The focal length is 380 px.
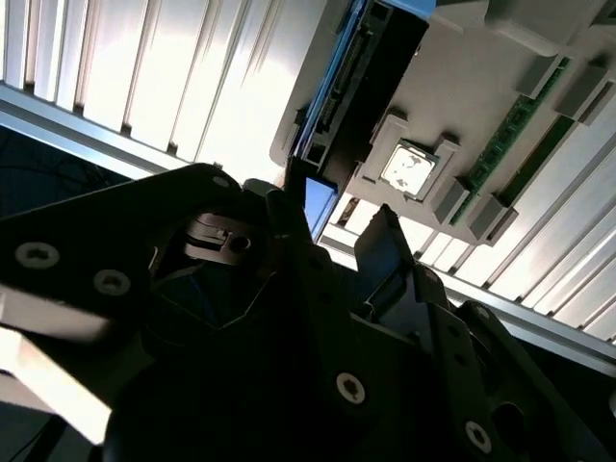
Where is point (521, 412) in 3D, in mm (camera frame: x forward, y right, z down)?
(92, 53, 45)

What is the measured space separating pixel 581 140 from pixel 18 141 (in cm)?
146.4

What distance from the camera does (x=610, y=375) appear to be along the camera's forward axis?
0.43 metres

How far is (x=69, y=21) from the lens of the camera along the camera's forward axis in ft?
0.91

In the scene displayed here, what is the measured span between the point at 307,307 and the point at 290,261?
0.054ft

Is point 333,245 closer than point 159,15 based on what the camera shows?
No

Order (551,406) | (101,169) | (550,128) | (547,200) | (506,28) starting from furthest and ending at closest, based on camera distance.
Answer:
(101,169) > (547,200) > (550,128) > (506,28) > (551,406)

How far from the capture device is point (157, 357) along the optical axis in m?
0.07

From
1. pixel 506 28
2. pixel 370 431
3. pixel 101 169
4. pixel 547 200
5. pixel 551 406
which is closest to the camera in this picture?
pixel 370 431

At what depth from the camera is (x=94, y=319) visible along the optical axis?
2.45 inches

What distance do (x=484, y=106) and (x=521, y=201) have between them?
0.322ft

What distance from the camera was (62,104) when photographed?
1.001ft

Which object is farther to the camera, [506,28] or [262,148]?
[262,148]

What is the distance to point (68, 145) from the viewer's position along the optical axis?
32.1 cm

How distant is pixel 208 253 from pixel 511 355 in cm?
8.8

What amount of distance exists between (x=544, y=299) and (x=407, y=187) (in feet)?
0.67

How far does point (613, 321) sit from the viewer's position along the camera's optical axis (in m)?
0.39

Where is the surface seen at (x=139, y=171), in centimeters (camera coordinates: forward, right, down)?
(33.0, -14.6, -5.0)

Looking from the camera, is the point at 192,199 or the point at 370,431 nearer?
the point at 370,431

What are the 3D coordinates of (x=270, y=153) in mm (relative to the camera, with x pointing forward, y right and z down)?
(313, -30, -62)

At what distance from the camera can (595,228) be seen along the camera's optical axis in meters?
0.34

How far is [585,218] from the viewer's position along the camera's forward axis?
334mm

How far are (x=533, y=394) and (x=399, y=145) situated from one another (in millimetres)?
231
